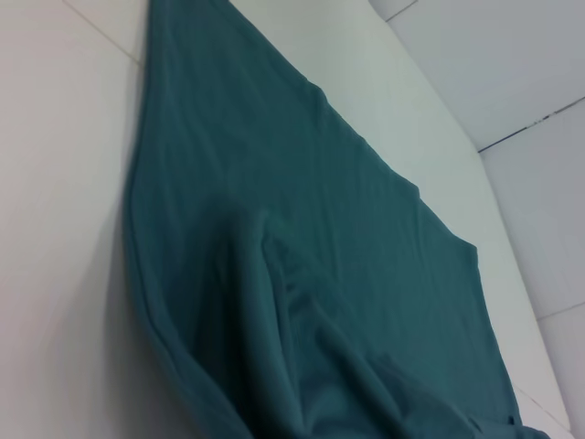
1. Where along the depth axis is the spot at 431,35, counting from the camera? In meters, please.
0.947
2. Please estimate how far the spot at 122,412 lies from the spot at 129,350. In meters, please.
0.024
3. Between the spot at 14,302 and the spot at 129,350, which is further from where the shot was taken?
spot at 129,350
